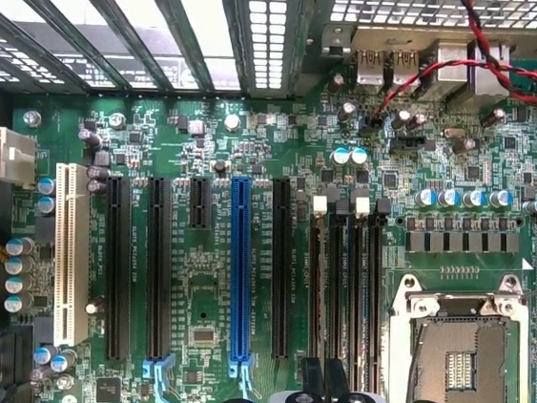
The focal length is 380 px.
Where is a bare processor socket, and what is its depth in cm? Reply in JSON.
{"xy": [461, 353], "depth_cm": 19.9}
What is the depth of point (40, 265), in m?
0.186
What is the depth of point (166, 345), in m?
0.188
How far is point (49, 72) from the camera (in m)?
0.166
